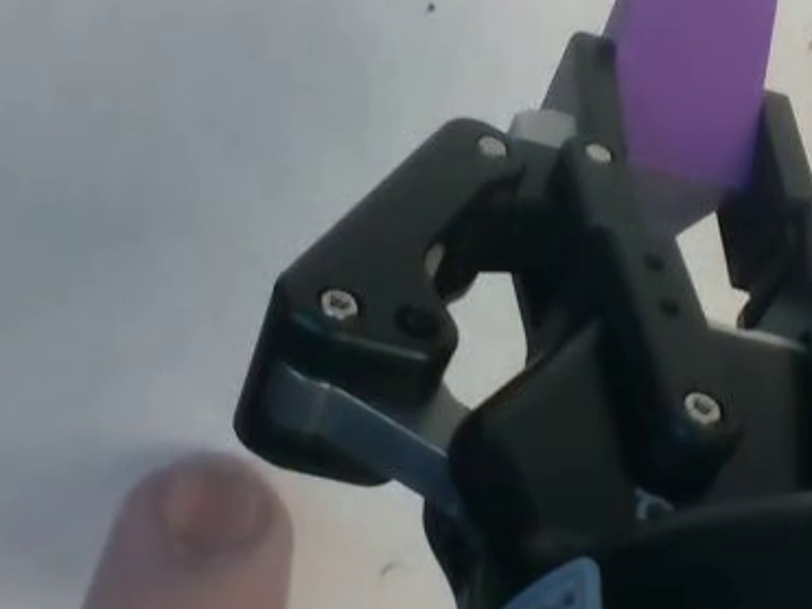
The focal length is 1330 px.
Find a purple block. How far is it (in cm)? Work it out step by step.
Location: (714, 82)
Opposite edges: (618, 62), (762, 89)
Apparent size = √((762 - 618)² + (89 - 62)²) = 147 px
True size ≈ 2.4 cm
Distance from the camera = focal length × true size / apparent size = 1330 × 2.4 / 147 = 21.7 cm
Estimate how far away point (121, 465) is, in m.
0.484
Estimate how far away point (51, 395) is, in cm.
46.7
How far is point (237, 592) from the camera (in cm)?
42.8
